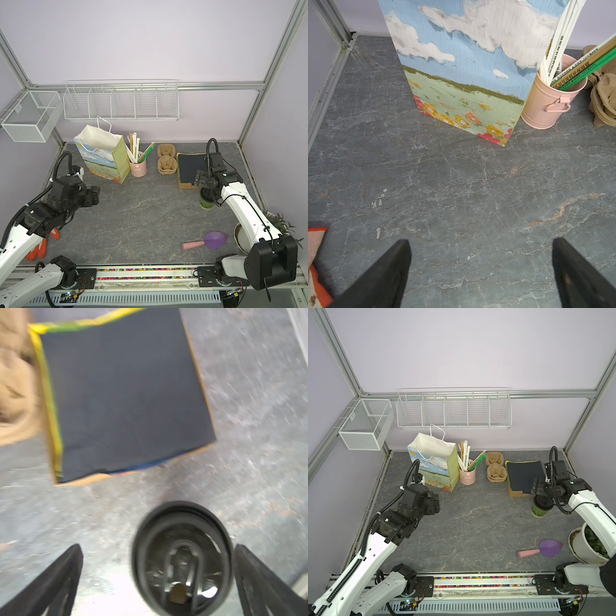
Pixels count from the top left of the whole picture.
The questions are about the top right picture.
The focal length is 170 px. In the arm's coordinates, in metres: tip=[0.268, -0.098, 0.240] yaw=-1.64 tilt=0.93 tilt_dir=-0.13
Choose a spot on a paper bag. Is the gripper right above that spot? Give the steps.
Paper bag: pixel (462, 67)
Where the gripper would land: (466, 246)
Offset right in the image ≈ -0.013 m
Offset up in the image ≈ 0.206 m
Image right, in the arm's axes = (cos(yaw), sin(yaw)) = (cos(-1.64), sin(-1.64)) = (-0.069, -0.998)
Image up, in the arm's axes = (-sin(yaw), cos(yaw)) = (0.998, -0.069)
Move = offset right * image right + offset up * image up = -0.013 * (-0.069, -0.998) + 0.206 * (0.998, -0.069) = (0.206, -0.001) m
Target = tip + move = (0.268, -0.098) + (0.206, -0.001) = (0.474, -0.099) m
Length of the move = sqrt(0.206^2 + (-0.001)^2) = 0.206 m
Lined up (within 0.02 m)? 0.206 >= 0.02, so no
